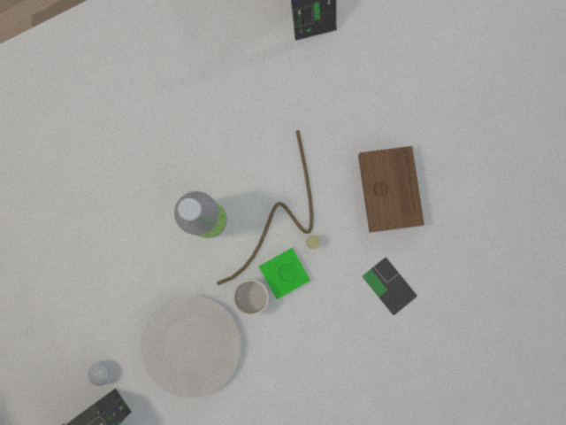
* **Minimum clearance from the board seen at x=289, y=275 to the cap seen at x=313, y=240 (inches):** 0.9 inches
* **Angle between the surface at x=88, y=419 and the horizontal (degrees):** 0°
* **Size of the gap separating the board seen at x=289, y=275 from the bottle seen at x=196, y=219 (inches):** 3.4 inches
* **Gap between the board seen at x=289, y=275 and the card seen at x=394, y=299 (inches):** 3.5 inches
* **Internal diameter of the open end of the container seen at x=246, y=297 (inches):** 2.1 inches
